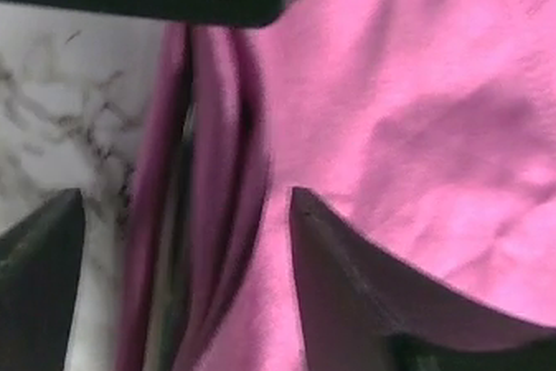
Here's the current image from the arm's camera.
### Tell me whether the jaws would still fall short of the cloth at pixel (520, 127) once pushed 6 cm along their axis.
no

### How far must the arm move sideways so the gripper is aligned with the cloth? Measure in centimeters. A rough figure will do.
right 9 cm

